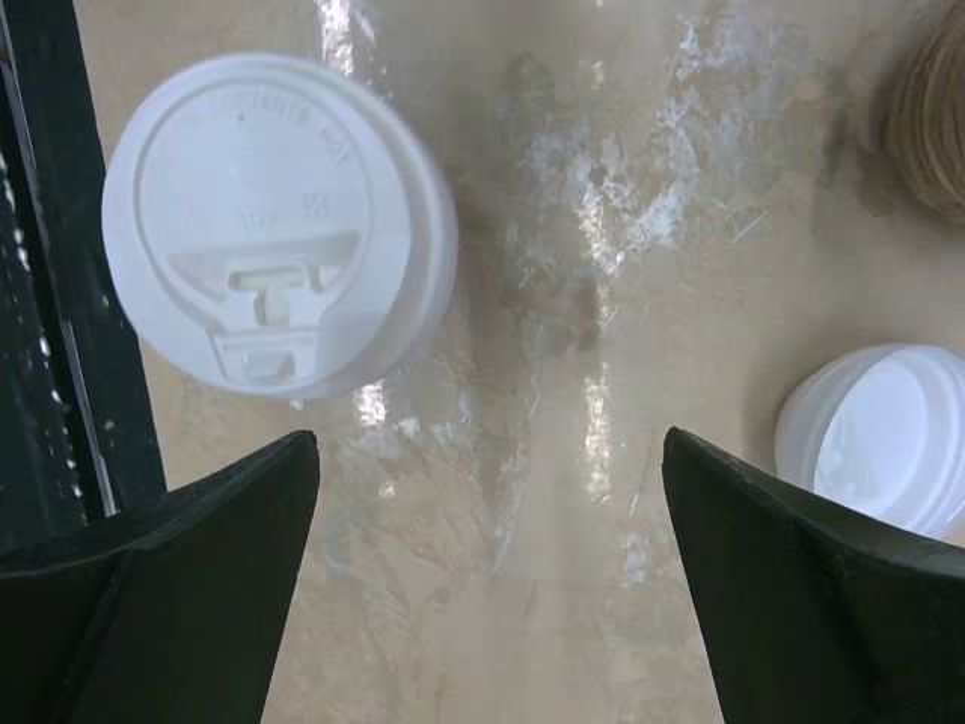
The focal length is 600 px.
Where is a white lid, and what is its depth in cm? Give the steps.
Location: (279, 217)
Opposite edges: (102, 201), (456, 251)
Size in the image = √((456 − 102)² + (251 − 201)²) = 358 px
Actual size ≈ 8.7 cm
Depth = focal length × actual size ÷ size in the image = 600 × 8.7 ÷ 358 = 14.6 cm
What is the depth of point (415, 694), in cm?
31.0
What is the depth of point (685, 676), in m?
0.302
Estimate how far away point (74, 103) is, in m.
0.252
